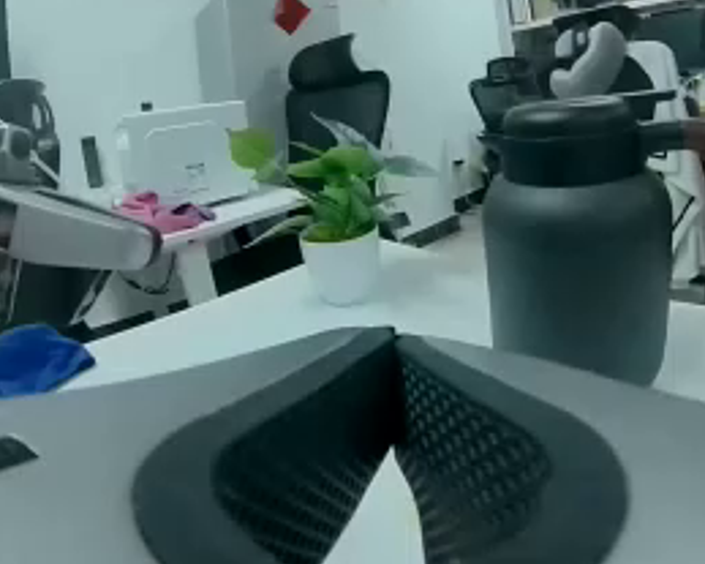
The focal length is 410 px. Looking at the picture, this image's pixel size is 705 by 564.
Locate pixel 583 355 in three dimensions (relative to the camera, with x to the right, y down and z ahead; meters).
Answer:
(0.145, 0.055, 0.252)

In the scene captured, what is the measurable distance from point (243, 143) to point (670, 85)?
4.093 feet

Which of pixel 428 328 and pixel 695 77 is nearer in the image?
pixel 428 328

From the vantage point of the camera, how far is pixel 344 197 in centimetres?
45.1

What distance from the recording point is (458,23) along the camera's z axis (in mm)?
2468

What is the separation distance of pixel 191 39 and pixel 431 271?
1.844 meters

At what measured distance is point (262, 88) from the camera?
1468 mm

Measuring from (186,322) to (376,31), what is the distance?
2.196 metres

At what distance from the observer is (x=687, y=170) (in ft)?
3.253

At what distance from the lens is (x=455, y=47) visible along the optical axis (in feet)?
8.228

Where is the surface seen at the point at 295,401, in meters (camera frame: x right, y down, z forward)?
(-0.011, 0.024, 0.086)

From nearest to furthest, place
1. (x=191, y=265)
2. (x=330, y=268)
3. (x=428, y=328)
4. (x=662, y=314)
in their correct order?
(x=662, y=314) → (x=428, y=328) → (x=330, y=268) → (x=191, y=265)

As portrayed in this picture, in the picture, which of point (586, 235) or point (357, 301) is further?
point (357, 301)

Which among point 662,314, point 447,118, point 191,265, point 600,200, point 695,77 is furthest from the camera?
point 447,118

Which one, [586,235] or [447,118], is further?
[447,118]

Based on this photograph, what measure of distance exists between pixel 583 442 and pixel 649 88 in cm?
138.1

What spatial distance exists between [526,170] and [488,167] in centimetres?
264.2

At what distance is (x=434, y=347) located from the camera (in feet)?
0.352

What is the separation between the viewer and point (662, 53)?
2.949 ft

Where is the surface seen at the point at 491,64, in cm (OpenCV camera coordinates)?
(86.6, -131.2, 218.8)

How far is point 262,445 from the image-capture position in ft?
0.260

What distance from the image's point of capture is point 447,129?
264.7 centimetres

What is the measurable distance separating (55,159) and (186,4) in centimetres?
114.2
